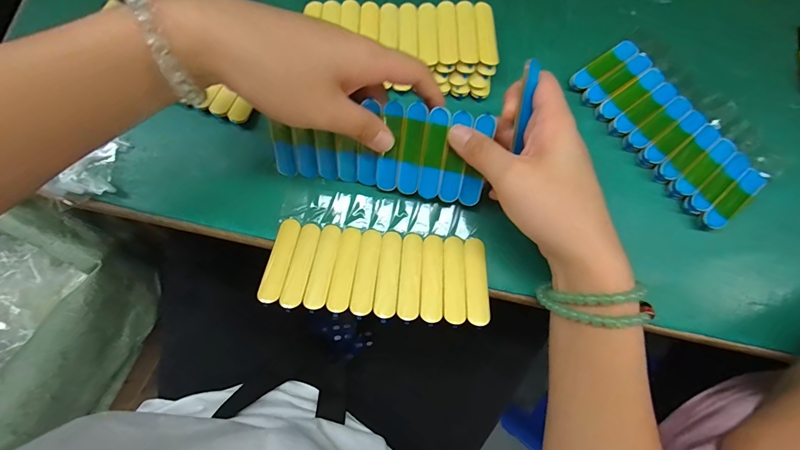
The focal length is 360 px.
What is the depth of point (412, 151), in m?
0.247
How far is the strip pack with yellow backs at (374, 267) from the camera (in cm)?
25.8
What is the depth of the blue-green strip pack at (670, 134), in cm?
27.9
